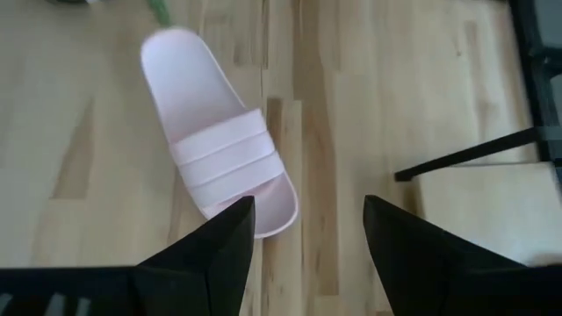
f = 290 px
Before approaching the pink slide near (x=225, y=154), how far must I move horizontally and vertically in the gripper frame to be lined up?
69 millimetres left, then 37 millimetres down

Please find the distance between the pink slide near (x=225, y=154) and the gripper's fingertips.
179 millimetres

